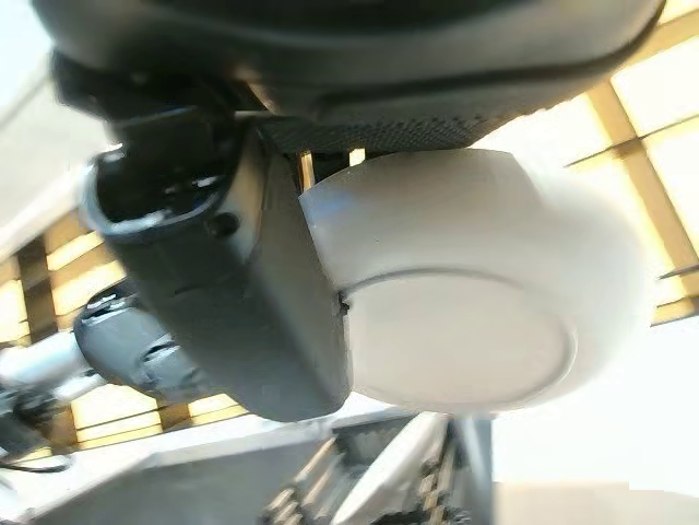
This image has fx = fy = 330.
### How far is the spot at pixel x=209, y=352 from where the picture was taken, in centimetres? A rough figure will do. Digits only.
8

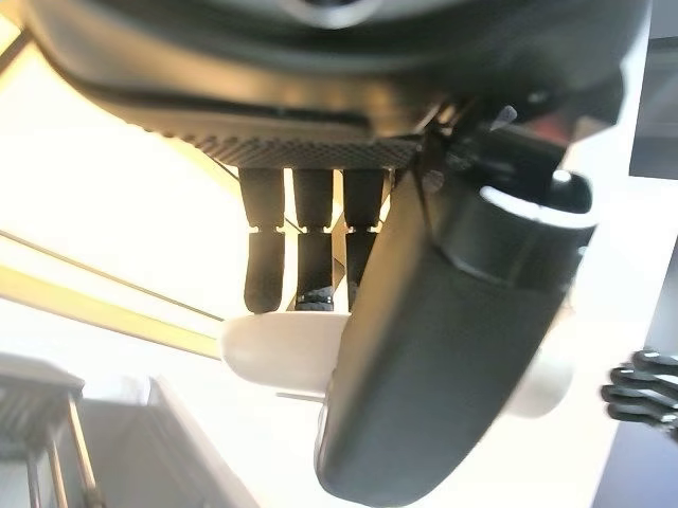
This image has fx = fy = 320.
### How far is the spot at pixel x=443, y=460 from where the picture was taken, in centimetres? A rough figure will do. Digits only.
6

